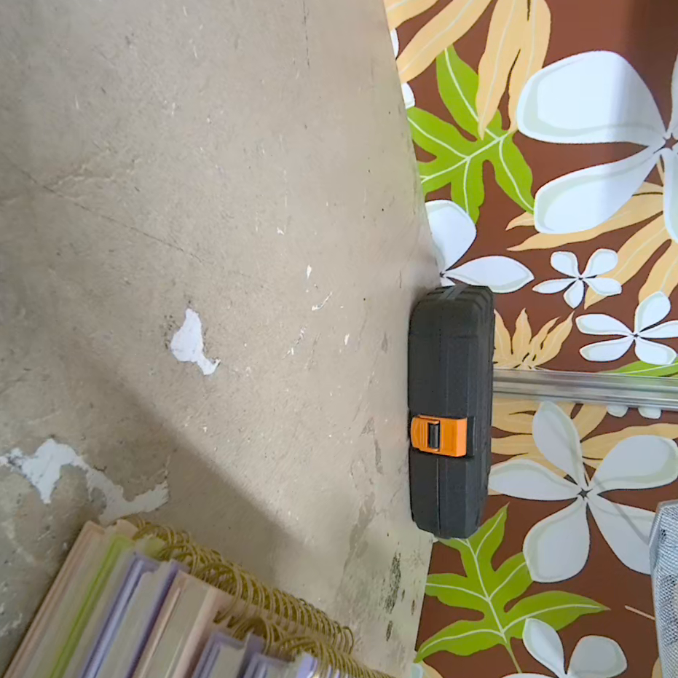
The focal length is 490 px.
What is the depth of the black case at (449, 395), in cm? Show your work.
Actual size: about 24.5 cm
Opposite edges: (446, 536), (452, 286)
Size in the image = sqrt((452 - 446)^2 + (536 - 286)^2) = 250 px
Depth = focal length * actual size / size in the image = 490 * 24.5 / 250 = 48.0 cm
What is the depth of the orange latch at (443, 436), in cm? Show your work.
Actual size: about 5.5 cm
Opposite edges: (411, 434), (467, 438)
Size in the image = sqrt((467 - 411)^2 + (438 - 434)^2) = 56 px
Depth = focal length * actual size / size in the image = 490 * 5.5 / 56 = 48.1 cm
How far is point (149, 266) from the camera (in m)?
0.18
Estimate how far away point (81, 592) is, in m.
0.15
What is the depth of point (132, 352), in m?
0.18
